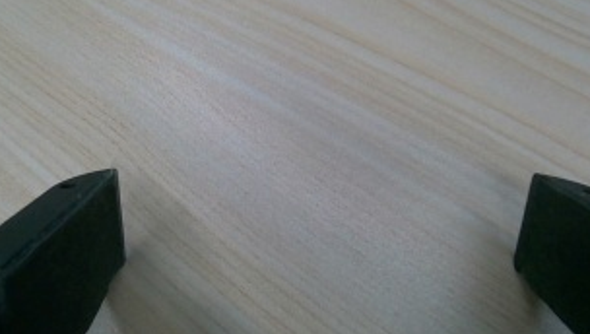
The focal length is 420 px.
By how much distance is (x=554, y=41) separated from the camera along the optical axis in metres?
0.132

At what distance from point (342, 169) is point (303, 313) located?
0.121ft

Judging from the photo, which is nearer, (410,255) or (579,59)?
(410,255)

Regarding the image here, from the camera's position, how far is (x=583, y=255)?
7.2 cm

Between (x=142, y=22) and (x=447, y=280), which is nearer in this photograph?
(x=447, y=280)

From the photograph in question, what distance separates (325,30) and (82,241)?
0.310 feet

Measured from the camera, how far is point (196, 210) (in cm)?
10.4

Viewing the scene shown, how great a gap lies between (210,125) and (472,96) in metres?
0.075

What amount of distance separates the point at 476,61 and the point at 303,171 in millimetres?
64

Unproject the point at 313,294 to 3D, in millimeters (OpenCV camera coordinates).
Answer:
(4, 29, 97)

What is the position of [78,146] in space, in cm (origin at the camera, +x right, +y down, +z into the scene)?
(-5.8, -0.5, 11.0)

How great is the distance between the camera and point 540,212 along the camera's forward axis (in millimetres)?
81

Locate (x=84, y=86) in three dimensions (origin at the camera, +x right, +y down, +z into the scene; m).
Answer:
(-0.061, -0.023, 0.119)

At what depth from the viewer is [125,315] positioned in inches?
3.67

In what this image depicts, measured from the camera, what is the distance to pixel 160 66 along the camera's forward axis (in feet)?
0.402

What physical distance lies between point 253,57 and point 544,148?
0.085 meters

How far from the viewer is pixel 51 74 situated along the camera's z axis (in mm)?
120

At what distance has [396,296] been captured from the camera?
9.8cm

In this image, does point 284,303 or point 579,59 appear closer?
point 284,303

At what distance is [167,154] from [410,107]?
0.223 ft

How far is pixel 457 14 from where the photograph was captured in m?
0.136
